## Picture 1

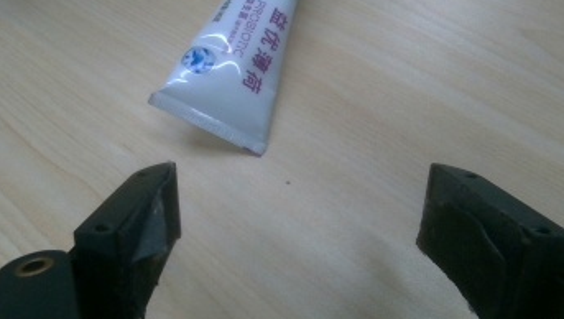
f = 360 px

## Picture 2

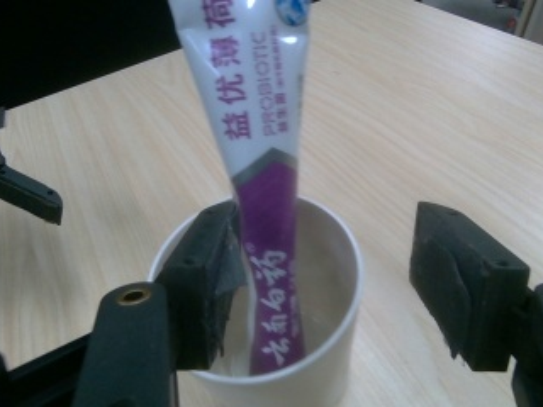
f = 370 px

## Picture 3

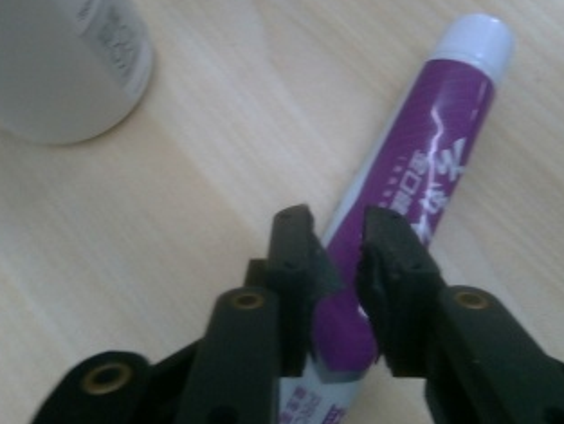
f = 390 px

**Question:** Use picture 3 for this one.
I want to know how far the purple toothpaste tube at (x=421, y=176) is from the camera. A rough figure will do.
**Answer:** 124 millimeters or so.

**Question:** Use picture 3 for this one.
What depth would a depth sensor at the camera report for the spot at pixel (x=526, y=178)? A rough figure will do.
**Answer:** Looks like 150 millimeters.

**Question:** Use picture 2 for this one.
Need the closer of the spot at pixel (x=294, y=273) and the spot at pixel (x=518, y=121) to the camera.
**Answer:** I'd say the spot at pixel (x=294, y=273).

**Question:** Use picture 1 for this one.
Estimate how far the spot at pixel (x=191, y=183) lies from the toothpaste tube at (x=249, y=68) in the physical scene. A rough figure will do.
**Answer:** That's roughly 50 millimeters.

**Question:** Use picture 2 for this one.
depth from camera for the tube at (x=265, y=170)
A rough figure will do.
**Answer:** Approximately 114 millimeters.

